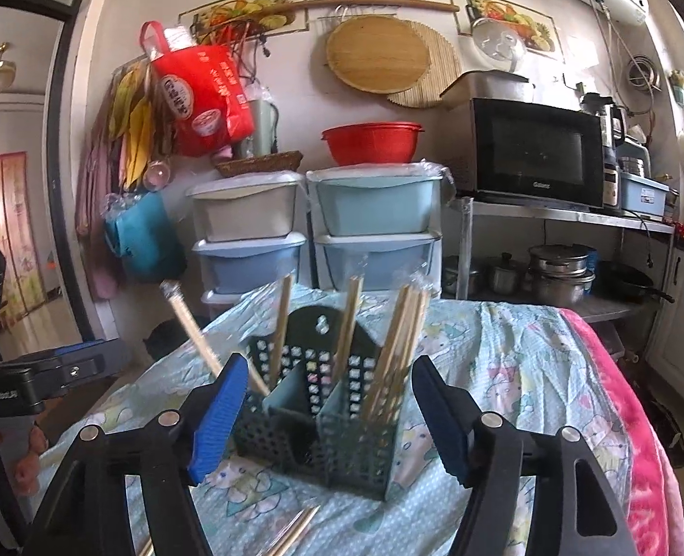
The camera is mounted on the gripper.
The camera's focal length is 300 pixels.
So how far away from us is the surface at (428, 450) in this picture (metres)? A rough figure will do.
0.27 metres
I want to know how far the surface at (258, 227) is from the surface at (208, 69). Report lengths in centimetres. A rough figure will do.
57 centimetres
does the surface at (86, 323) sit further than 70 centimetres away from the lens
yes
